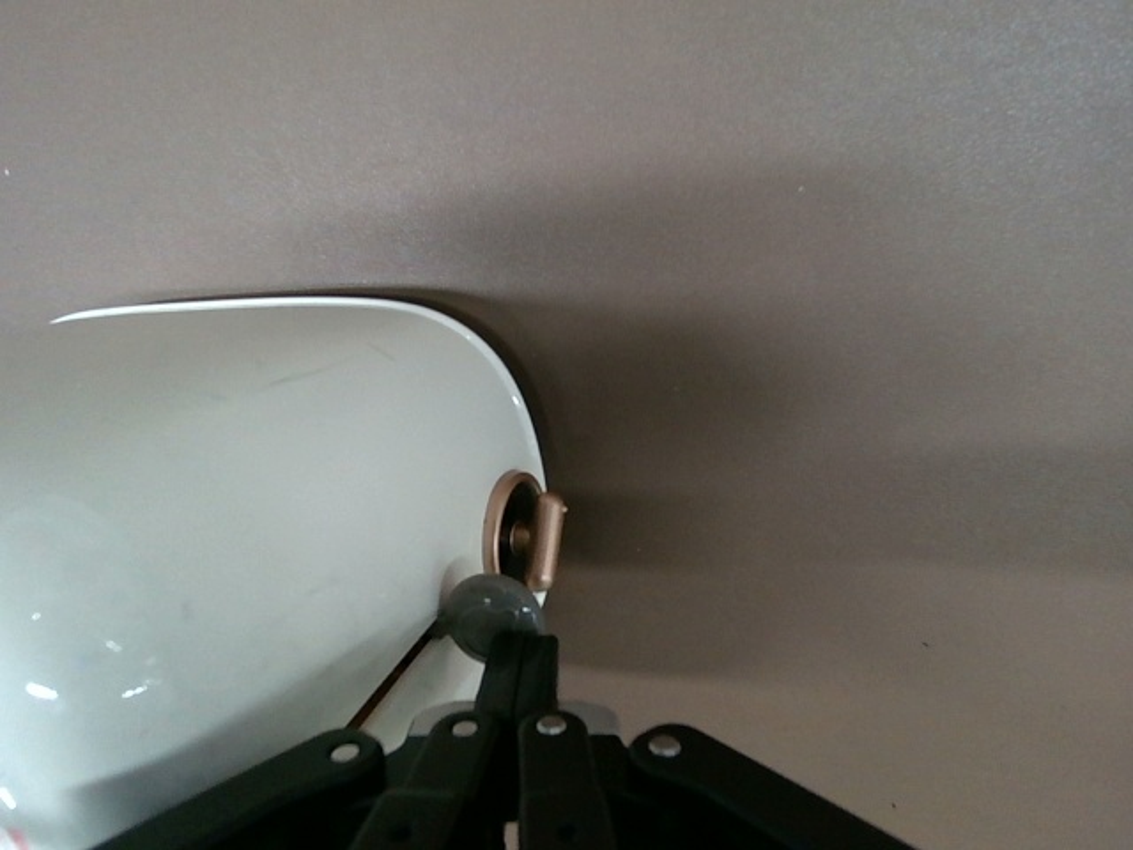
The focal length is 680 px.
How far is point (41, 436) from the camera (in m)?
0.127
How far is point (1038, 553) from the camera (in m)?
0.201
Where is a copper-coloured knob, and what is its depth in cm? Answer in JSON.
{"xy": [533, 537], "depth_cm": 19.4}
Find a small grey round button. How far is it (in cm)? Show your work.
Location: (491, 611)
Edges: (447, 635), (531, 592)
Span in pixels = √((531 - 447)² + (635 - 592)²) = 94 px
Physical span ≈ 2.2 cm
Depth = focal length × physical span / span in pixels = 680 × 2.2 / 94 = 15.9 cm
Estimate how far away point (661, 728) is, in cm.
11.0
